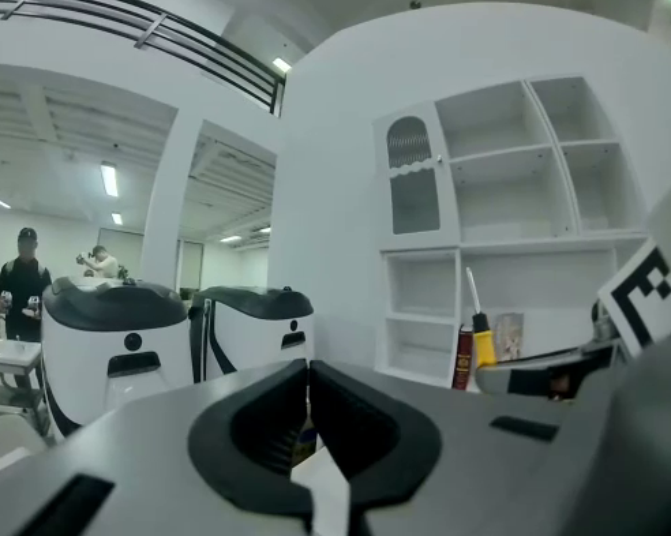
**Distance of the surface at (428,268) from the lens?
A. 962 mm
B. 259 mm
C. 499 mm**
A

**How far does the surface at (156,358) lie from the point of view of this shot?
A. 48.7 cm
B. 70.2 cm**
A

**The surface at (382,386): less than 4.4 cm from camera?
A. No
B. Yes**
A

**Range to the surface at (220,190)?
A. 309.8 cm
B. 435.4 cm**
A

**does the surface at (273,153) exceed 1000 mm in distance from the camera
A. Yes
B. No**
A

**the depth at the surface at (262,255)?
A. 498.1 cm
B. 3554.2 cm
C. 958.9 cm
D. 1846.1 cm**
A

